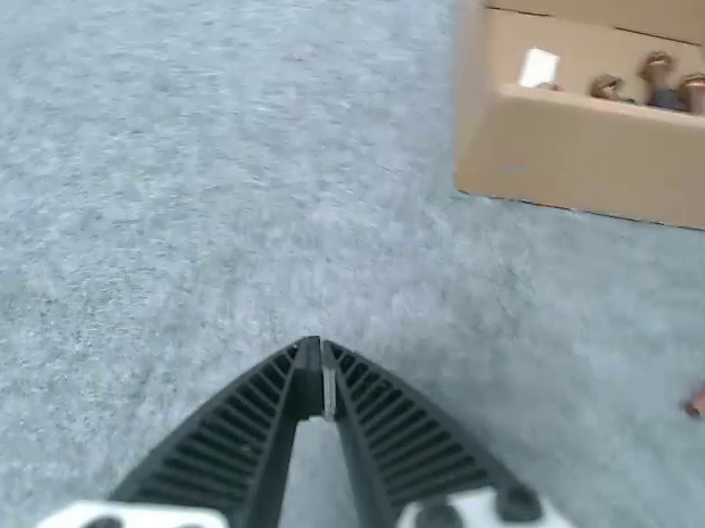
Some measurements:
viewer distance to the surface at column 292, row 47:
322 millimetres
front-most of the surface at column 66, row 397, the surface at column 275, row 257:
the surface at column 66, row 397
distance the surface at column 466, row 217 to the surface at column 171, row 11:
228 millimetres
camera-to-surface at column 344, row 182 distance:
271 millimetres
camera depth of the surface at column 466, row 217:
269 millimetres
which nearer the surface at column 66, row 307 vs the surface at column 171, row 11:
the surface at column 66, row 307
